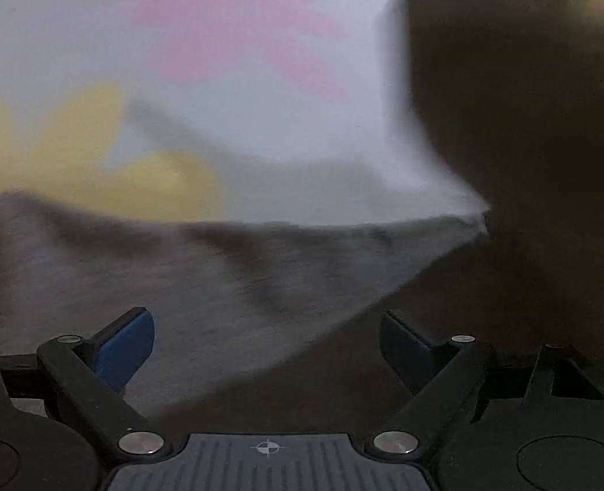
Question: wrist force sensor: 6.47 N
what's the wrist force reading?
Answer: The wrist force sensor reads 6.47 N.

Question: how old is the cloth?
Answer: can't tell from a photo

Question: Who's farther from the camera here, the spot at (460, 243) or the spot at (52, 195)?
Answer: the spot at (460, 243)

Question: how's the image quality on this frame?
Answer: It's dim and a bit soft, with the right side especially dark.

Question: Nearer to camera: the spot at (128, 75), or the flowered bed sheet at (212, 22)?
Answer: the spot at (128, 75)

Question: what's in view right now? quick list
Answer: printed fabric, dark brown surface, gripper fingers

Question: Tell me the distance from the viewpoint to the spot at (270, 416). A rough figure will do.
Answer: 6 inches

Question: Tell me how far it is between the spot at (359, 147) and the flowered bed sheet at (212, 22). A rough figure will do.
Answer: 7 inches

